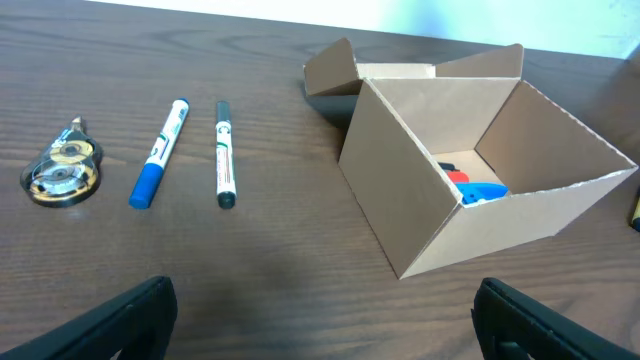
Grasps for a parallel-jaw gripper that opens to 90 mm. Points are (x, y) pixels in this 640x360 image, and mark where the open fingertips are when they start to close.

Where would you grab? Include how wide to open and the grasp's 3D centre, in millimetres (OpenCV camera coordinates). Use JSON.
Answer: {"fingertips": [[146, 148], [185, 152]], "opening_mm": 35, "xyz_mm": [-144, -28, 298]}

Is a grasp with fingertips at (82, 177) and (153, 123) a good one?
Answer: No

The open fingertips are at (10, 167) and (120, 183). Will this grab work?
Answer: Yes

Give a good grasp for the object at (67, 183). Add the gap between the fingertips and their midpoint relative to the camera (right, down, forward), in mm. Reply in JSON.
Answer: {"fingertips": [[16, 158], [122, 162]], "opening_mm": 78, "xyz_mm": [-211, -17, 270]}

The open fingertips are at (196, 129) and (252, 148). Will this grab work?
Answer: Yes

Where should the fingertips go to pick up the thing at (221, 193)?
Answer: [[205, 151], [243, 150]]

